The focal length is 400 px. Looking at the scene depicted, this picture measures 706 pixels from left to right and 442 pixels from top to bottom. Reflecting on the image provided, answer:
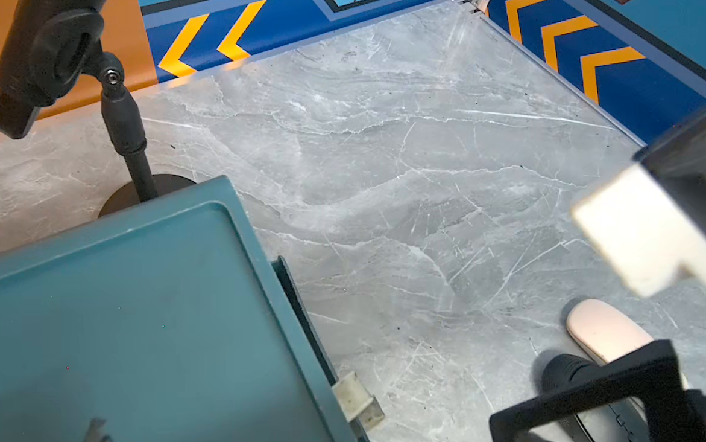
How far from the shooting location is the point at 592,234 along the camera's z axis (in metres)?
0.12

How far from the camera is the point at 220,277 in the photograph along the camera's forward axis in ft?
0.46

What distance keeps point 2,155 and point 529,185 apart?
1.962 feet

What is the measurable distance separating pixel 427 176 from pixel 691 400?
350 millimetres

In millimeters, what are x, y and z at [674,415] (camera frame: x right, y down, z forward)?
(119, 68, 162)

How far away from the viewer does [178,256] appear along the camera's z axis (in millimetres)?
141

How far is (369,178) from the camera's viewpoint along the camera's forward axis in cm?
47.6

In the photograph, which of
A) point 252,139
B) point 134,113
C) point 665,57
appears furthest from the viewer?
point 665,57

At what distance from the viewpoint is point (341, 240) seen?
1.389 feet

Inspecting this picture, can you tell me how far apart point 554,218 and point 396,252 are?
0.20 meters

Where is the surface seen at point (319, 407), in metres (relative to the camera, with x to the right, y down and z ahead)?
(-0.011, 0.056, 0.128)

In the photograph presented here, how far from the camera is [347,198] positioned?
0.45 m

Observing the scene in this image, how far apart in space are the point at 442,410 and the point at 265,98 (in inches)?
15.44

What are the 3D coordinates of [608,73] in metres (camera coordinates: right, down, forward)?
(0.394, -0.213, 0.669)

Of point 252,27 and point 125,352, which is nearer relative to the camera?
point 125,352

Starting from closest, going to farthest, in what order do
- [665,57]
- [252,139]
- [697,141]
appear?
1. [697,141]
2. [252,139]
3. [665,57]

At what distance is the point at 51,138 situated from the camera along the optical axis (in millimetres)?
425

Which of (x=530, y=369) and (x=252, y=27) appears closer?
(x=530, y=369)

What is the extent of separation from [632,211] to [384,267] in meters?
0.31

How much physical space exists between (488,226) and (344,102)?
0.23m

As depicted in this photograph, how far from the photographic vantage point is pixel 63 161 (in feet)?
1.35

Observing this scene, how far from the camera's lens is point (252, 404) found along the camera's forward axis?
0.13 meters

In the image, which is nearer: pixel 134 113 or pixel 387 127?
pixel 134 113
